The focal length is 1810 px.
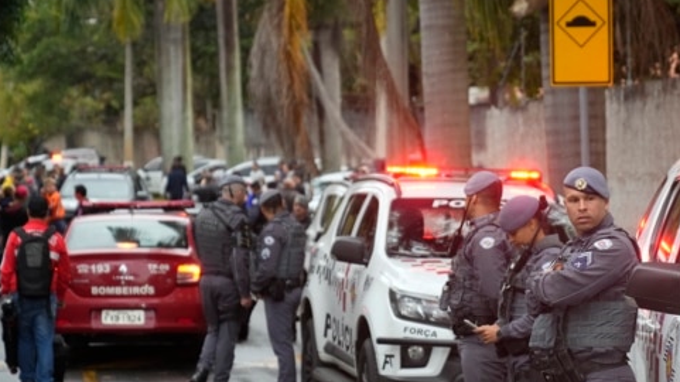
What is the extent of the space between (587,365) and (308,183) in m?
29.1

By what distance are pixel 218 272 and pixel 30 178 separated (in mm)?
24127

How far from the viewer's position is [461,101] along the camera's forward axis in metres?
21.8

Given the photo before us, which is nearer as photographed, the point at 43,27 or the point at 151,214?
the point at 151,214

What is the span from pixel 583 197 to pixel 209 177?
87.1 ft

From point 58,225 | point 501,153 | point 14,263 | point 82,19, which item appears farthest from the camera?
point 82,19

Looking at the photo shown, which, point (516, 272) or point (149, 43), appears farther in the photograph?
point (149, 43)

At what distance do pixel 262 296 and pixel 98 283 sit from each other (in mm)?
3610

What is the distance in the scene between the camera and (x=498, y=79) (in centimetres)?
3785

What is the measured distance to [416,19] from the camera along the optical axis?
4339 cm

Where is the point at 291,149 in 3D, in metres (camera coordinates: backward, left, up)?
(-29.91, 0.79, 0.69)

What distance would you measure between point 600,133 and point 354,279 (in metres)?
5.79

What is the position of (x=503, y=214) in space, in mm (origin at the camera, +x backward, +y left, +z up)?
(-9505, -863, -122)

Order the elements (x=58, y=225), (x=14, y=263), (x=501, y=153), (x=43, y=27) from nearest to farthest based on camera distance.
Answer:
(x=14, y=263) < (x=58, y=225) < (x=501, y=153) < (x=43, y=27)

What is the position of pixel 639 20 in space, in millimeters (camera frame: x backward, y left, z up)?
(-18260, -3030, 1724)

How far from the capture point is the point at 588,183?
843cm

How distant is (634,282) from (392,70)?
62.7 feet

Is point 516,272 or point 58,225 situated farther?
point 58,225

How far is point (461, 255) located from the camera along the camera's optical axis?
10.3 meters

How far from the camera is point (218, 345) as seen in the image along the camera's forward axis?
15304 mm

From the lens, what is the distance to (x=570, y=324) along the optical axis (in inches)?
327

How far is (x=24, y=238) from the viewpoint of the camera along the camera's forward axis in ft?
53.8

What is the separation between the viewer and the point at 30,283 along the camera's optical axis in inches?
644
